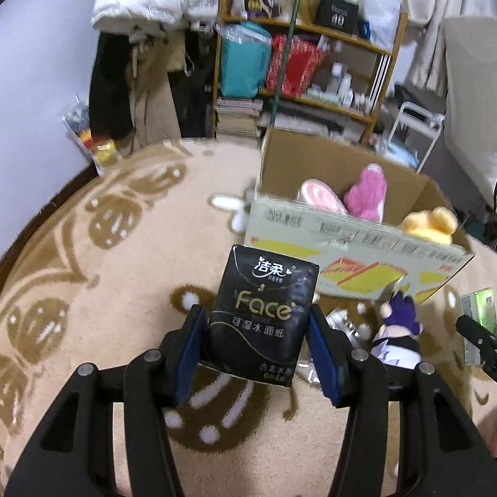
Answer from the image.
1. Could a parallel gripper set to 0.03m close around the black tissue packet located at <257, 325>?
no
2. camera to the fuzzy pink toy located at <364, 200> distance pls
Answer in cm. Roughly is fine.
24cm
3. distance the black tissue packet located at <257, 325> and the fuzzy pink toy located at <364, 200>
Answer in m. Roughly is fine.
0.20m
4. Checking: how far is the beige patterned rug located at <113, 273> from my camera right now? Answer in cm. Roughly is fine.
23cm
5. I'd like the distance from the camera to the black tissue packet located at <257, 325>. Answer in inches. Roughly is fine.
4in
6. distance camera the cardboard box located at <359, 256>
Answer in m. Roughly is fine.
0.19m
